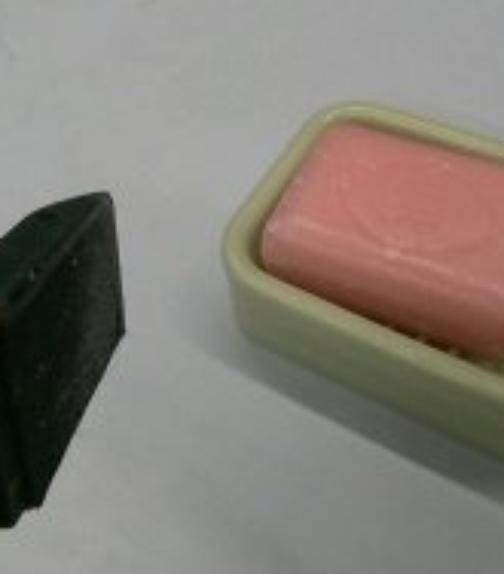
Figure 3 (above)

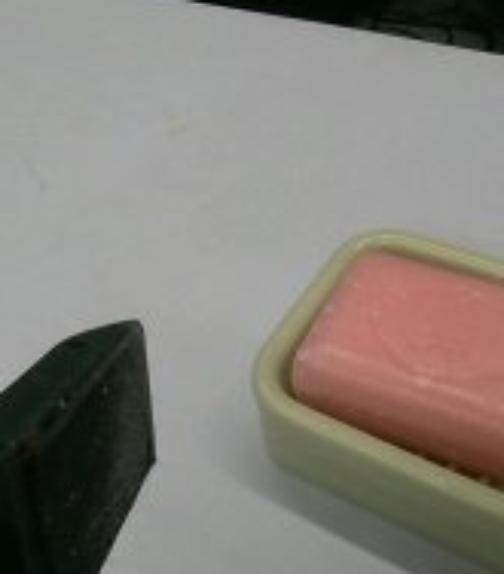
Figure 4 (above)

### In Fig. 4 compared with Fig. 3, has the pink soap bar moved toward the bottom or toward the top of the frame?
toward the bottom

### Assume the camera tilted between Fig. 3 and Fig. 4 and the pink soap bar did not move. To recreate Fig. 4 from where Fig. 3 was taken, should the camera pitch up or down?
up

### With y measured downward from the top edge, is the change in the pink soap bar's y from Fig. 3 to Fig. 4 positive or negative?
positive

